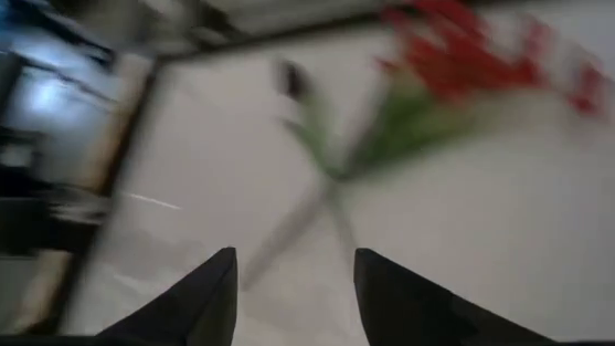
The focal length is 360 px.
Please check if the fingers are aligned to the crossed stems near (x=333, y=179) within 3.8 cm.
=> No
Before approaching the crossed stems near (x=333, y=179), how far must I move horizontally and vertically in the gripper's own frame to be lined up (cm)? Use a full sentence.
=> The in-plane displacement from the gripper axis to the crossed stems near (x=333, y=179) amounts to 6.1 cm right and 5.5 cm down.
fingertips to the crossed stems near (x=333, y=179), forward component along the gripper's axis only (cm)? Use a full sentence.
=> The approach depth from the fingertips to the crossed stems near (x=333, y=179) is about 26.3 cm.
